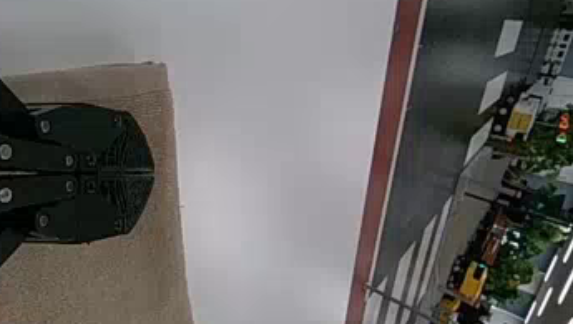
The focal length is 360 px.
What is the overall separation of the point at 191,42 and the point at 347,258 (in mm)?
504

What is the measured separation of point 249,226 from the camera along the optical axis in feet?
1.28

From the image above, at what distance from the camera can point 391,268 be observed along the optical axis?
428.6 cm

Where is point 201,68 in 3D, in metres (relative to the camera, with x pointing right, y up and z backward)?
(-0.065, 0.072, -0.277)

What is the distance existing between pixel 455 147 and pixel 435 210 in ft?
3.21

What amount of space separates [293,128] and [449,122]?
4.57 metres

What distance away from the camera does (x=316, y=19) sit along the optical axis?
1.227 ft

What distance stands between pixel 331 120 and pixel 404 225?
4.04 m

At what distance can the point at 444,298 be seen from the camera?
8234 mm

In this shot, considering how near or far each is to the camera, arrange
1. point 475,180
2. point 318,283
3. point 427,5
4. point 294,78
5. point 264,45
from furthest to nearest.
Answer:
point 475,180, point 427,5, point 318,283, point 294,78, point 264,45

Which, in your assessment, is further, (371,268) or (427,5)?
(371,268)

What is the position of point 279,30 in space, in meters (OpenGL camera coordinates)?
(-0.006, 0.121, -0.335)

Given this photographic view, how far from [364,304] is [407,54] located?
2593 millimetres

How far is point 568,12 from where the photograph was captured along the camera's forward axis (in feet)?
35.41

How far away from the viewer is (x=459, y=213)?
7021mm

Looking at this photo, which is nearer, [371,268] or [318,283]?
[318,283]

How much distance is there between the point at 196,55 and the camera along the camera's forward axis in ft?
0.89

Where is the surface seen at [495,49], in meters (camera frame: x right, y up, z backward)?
(3.168, 1.711, -5.571)

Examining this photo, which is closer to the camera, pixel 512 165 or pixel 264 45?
pixel 264 45

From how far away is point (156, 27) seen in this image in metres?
0.24

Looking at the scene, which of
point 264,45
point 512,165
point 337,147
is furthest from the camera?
point 512,165

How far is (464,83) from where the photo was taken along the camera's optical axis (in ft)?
14.94

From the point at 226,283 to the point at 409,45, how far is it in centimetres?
281.2
